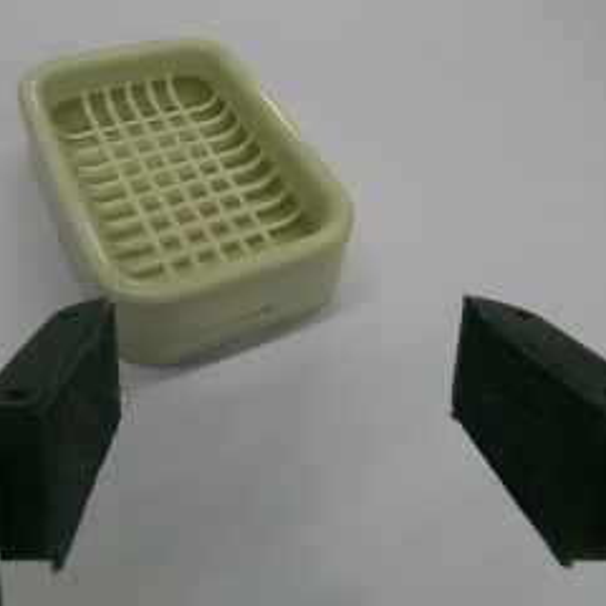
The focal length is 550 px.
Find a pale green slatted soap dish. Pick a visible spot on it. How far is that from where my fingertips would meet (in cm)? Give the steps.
Where the fingertips would meet: pixel (276, 339), depth ≈ 11.4 cm
Pale green slatted soap dish: pixel (200, 208), depth ≈ 18.9 cm
Forward = object depth - fingertip depth = 18.9 - 11.4 = 7.5 cm
Right of the fingertips ≈ -2.0 cm
Down from the fingertips ≈ -4.0 cm
Total distance = √(forward² + right² + down²) = √(7.5² + (-2.0)² + (-4.0)²) = 8.7 cm
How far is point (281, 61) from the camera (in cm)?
27.3
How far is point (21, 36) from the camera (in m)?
0.268
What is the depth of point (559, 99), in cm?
27.2
